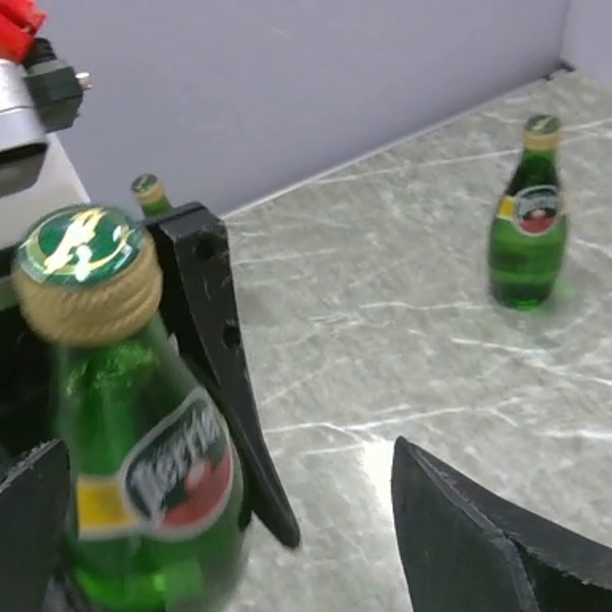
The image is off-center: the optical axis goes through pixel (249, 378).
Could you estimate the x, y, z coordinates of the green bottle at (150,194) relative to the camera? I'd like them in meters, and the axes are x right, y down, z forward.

(-0.090, -0.167, 0.568)

